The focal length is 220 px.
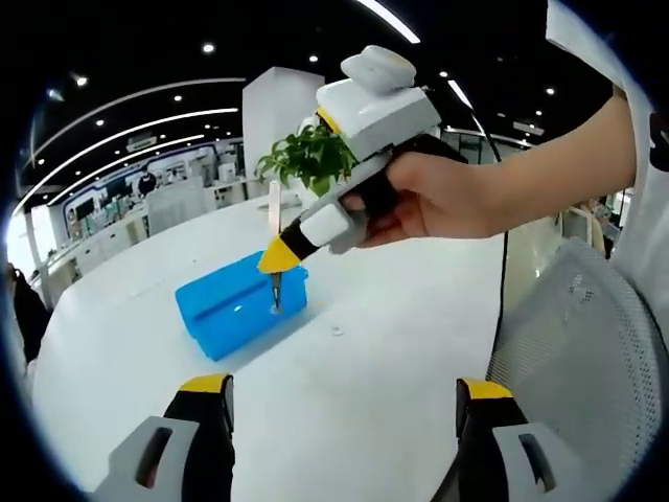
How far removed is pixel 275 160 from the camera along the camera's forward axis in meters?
0.64

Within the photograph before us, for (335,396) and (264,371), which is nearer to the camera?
(335,396)

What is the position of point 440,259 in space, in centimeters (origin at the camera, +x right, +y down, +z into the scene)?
(19.2, -2.1, 41.9)

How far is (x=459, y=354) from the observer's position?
21.9cm

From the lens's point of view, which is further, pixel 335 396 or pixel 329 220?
pixel 335 396

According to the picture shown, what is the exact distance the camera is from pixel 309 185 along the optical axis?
2.132 feet

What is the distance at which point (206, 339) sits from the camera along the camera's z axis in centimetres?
19.3

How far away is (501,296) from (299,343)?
32.1 cm

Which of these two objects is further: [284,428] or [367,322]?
[367,322]

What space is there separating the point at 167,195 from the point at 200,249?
1155 mm

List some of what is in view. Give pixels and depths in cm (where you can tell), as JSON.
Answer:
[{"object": "mesh chair", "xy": [564, 335]}, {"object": "washer", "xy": [337, 331], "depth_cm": 26.4}]

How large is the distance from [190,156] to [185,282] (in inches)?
189.03

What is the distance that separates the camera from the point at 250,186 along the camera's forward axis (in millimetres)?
2993

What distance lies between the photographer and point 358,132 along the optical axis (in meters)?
0.11

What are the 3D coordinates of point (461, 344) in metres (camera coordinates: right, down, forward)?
(0.140, 0.090, 0.230)

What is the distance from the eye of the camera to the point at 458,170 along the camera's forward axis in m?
0.12

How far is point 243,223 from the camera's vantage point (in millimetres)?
673

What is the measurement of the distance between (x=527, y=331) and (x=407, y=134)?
0.839 feet
